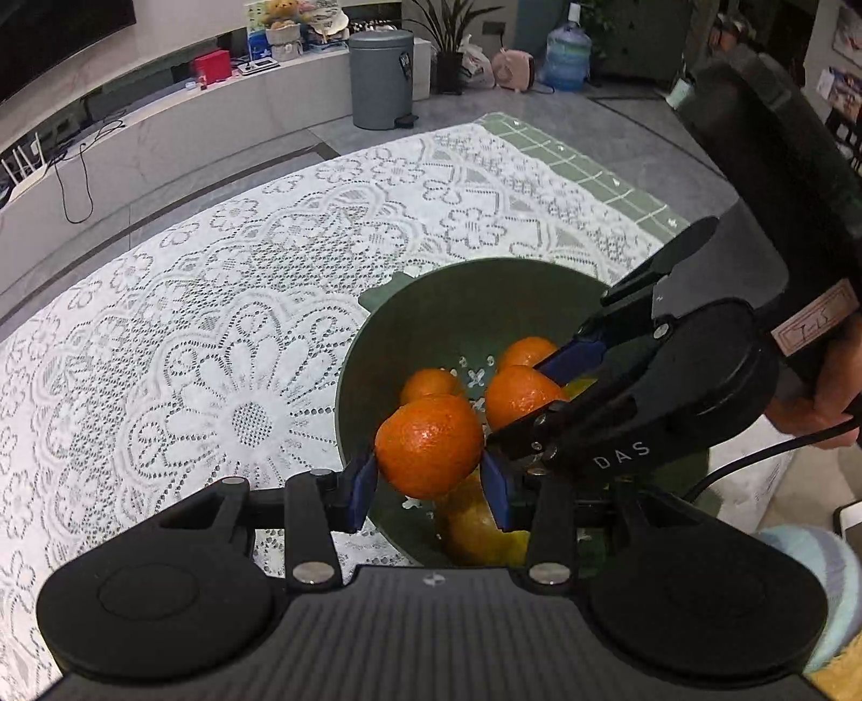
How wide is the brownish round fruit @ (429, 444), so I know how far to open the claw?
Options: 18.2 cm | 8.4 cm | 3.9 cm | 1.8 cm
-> 3.9 cm
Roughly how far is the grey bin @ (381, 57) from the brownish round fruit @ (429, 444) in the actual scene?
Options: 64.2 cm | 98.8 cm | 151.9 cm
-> 151.9 cm
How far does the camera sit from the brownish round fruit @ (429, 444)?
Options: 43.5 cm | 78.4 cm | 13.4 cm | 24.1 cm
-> 13.4 cm
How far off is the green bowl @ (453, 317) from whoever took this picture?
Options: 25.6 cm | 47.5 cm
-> 25.6 cm
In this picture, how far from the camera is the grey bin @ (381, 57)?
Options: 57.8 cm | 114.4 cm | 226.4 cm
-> 114.4 cm
